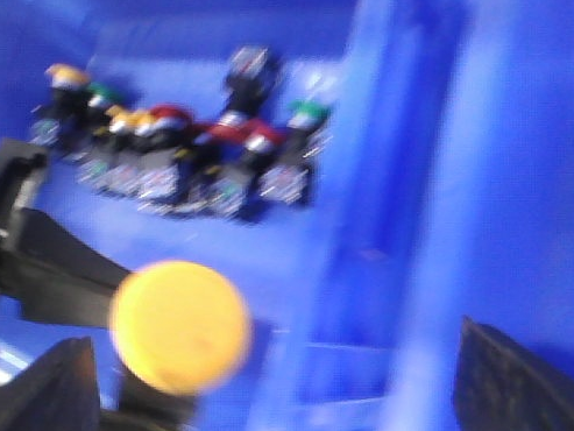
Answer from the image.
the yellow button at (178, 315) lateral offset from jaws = Left: 2.8 cm
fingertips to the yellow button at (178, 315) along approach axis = 4.8 cm
